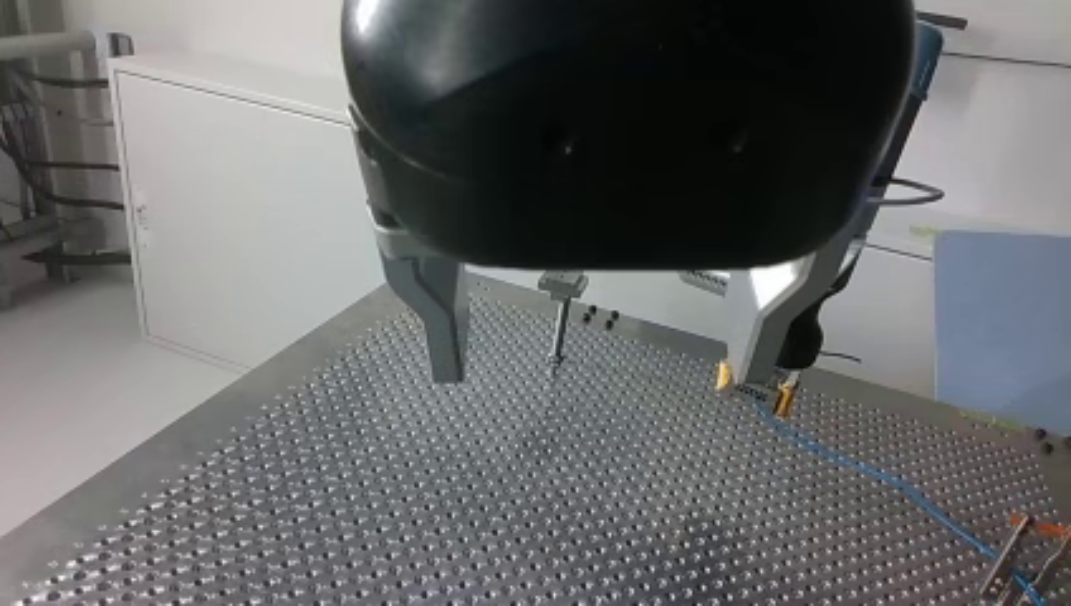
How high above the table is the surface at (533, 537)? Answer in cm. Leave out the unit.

0.0

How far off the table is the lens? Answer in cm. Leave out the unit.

42.8

